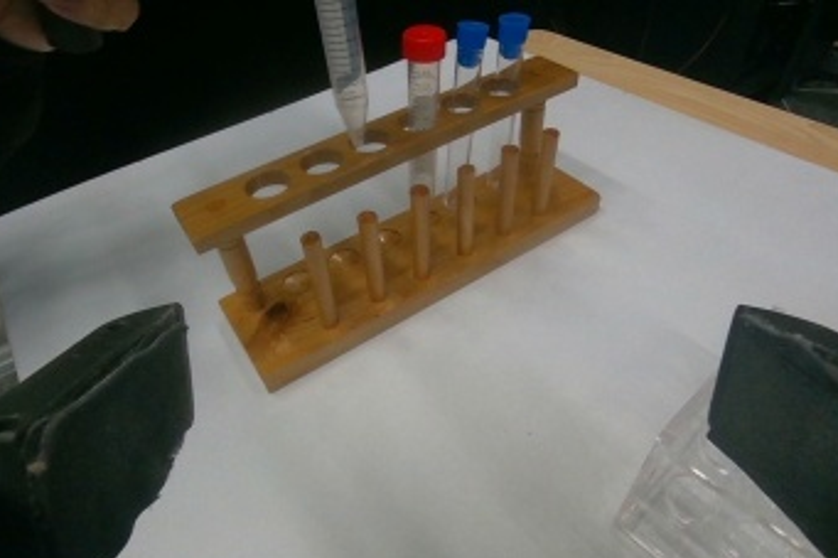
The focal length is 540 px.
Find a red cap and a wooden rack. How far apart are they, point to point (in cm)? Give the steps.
Red cap: pixel (423, 35), depth ≈ 25.1 cm
Wooden rack: pixel (305, 313), depth ≈ 29.4 cm
Difference in the image plane ≈ 14.6 cm
Depth difference = 29.4 - 25.1 = 4.3 cm
Distance = √(difference in the image plane² + depth difference²) = √(14.6² + 4.3²) = 15.2 cm
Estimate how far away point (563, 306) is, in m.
0.301
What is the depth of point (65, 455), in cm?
5.9
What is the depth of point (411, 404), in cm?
26.5
